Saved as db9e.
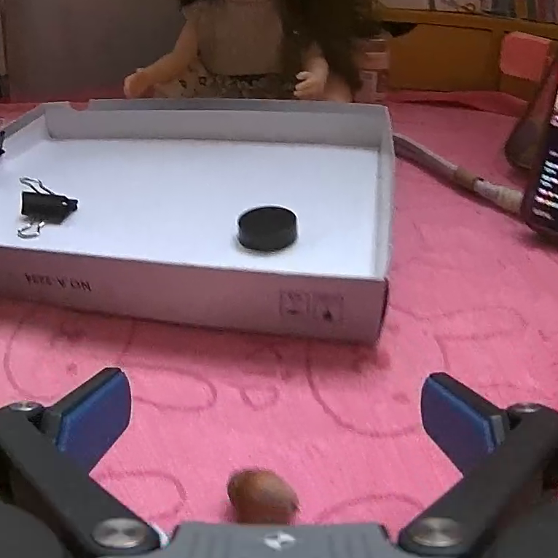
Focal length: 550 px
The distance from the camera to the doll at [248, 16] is 452 millimetres.
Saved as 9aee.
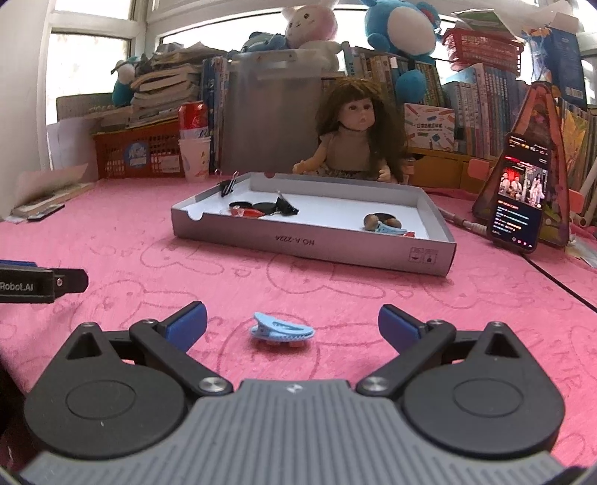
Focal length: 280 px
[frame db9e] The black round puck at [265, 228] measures 33 millimetres across.
